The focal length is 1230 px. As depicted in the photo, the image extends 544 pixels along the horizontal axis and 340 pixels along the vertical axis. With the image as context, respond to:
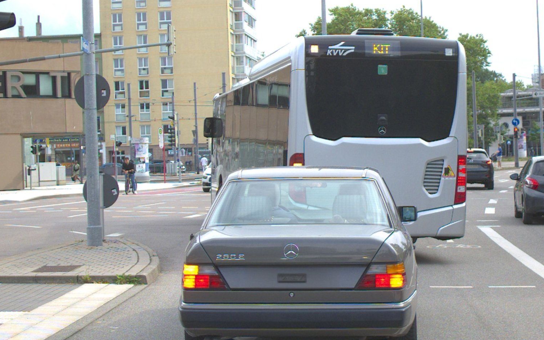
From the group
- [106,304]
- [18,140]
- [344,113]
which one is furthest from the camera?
[18,140]

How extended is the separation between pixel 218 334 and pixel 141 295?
5913 mm

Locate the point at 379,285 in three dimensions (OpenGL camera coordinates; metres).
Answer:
(0.67, -0.72, -7.74)

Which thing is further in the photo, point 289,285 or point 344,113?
point 344,113

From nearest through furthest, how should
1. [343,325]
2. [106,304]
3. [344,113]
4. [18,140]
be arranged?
[343,325] → [106,304] → [344,113] → [18,140]

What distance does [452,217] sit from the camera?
16.8 metres

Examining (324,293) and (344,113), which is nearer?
(324,293)

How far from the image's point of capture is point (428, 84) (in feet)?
54.8

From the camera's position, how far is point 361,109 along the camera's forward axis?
1667 centimetres

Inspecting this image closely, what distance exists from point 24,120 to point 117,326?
52439mm

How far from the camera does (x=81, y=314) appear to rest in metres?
12.1

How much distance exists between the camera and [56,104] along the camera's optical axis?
2506 inches

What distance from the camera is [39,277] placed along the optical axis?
14710 millimetres

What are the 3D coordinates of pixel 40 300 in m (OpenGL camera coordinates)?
(-2.49, -1.39, -13.28)

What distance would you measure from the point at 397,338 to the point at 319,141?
29.5 feet

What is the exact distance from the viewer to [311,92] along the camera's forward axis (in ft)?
54.5

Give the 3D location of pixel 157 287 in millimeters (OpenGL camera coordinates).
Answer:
(-1341, -1373, -14499)

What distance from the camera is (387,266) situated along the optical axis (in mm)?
7803

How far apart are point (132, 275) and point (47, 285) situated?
1.01m

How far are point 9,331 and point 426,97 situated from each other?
25.2 ft

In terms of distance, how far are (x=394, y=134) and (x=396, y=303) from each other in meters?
9.05

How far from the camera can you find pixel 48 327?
1111cm

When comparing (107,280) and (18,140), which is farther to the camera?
(18,140)
